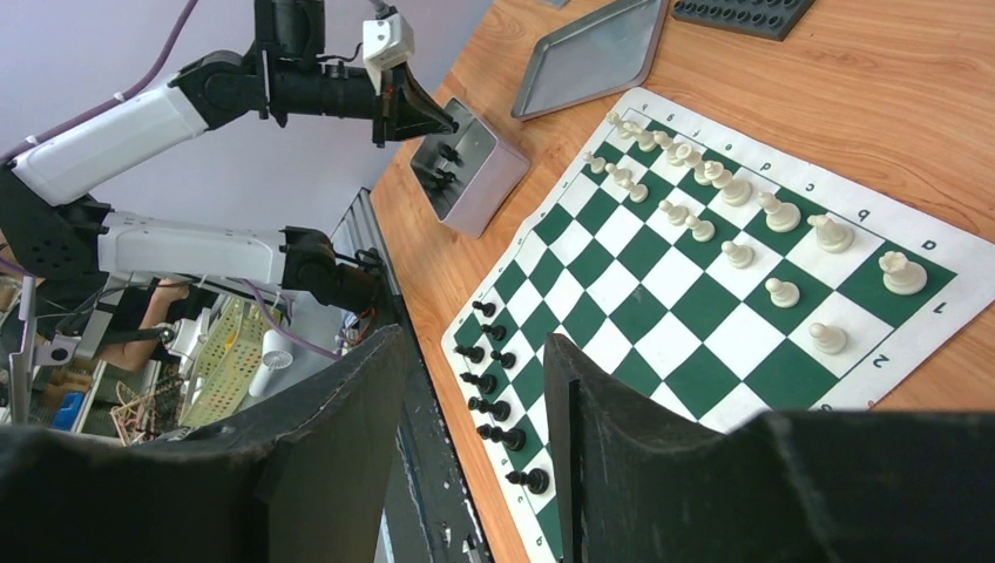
how far ahead of the gripper tips is the black pawn @ [499, 409] along its axis
(Unit: cm) No need to be exact. 12
How close are the fingertips to the board @ [606, 278], distance-wise? (Unit: cm) No need to be exact. 29
sideways offset the black pawn @ [499, 409] vs gripper
(Unit: cm) No need to be exact. Use signs: + is right. 1
